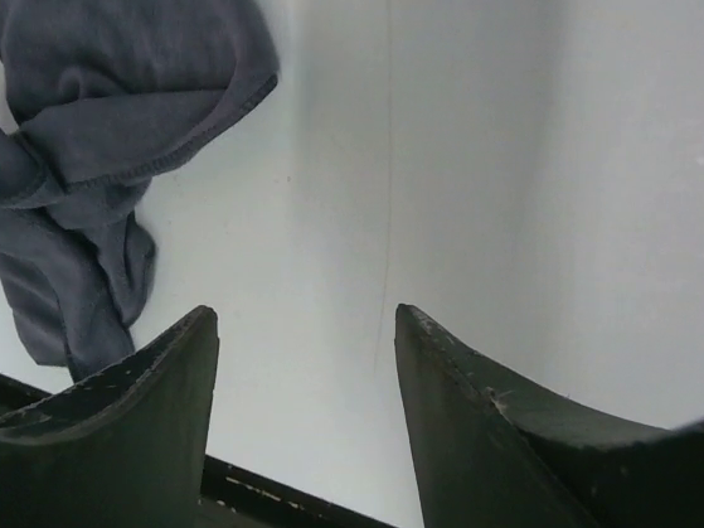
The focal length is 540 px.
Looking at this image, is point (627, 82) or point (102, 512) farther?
point (627, 82)

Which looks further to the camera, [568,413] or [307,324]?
[307,324]

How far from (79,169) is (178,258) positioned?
74 mm

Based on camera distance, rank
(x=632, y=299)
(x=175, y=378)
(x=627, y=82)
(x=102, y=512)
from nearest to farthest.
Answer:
(x=102, y=512) < (x=175, y=378) < (x=627, y=82) < (x=632, y=299)

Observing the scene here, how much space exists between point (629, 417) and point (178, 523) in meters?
0.21

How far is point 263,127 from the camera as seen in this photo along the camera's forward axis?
10.53 inches

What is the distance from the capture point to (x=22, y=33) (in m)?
0.28

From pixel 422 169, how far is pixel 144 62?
15.6 cm

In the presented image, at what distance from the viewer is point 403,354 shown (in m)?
0.13

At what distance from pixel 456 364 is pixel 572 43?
0.522 feet

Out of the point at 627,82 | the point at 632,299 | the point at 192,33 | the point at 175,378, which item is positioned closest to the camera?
the point at 175,378

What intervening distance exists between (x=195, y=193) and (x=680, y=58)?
227mm

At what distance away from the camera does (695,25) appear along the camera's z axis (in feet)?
0.63

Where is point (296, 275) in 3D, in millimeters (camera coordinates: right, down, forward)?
(-30, 6, 285)

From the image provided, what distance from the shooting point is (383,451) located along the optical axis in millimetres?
296

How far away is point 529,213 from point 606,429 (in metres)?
0.17

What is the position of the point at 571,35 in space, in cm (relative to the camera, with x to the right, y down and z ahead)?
(8.1, -8.5, 20.7)

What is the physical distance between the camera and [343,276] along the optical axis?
275 mm

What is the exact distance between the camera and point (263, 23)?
0.823ft

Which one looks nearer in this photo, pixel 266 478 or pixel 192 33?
pixel 192 33

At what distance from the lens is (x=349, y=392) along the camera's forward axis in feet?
0.97

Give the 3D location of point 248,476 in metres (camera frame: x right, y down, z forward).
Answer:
(-0.067, 0.137, 0.346)

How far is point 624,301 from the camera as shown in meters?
0.23
